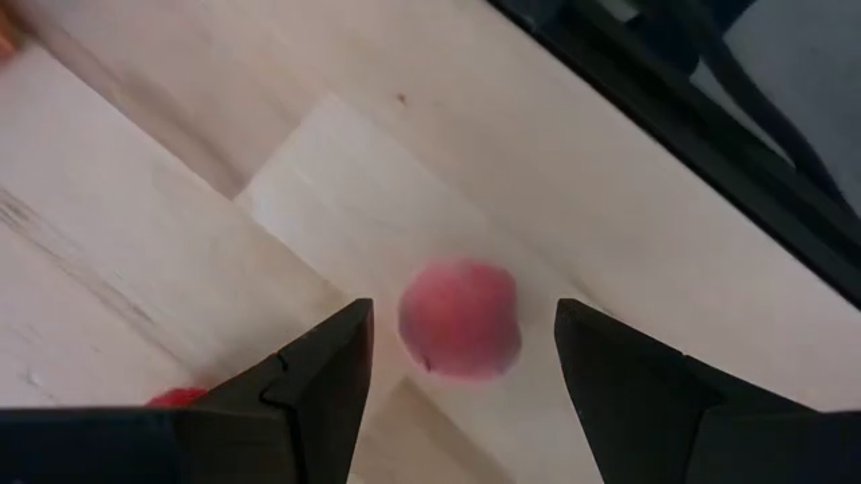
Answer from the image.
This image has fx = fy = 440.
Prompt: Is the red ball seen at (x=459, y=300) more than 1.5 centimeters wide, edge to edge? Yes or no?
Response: Yes.

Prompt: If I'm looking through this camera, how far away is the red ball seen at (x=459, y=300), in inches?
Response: 5 inches.

